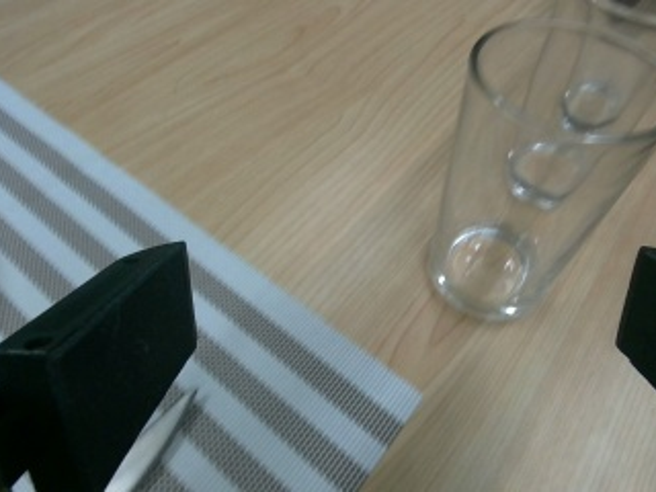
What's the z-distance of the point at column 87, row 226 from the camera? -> 10 inches
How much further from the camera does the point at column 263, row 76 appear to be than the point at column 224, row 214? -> 3 inches
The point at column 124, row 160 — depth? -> 11 inches
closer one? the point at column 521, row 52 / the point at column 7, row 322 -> the point at column 521, row 52
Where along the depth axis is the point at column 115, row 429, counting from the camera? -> 3 inches
